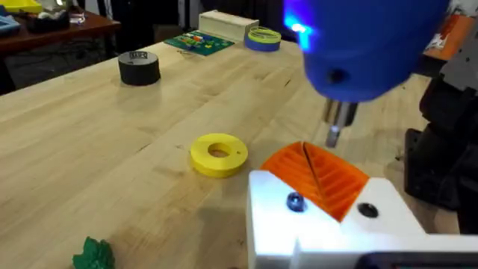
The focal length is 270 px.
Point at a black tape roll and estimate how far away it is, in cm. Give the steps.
Pixel: (140, 67)
Edge pixels: (119, 68), (159, 68)
Size in pixels = 159 − 119 = 40 px
Actual size ≈ 8.4 cm
Distance = focal length × actual size / size in pixels = 270 × 8.4 / 40 = 56.7 cm
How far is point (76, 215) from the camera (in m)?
0.32
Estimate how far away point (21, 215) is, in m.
0.32
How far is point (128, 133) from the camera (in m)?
0.46
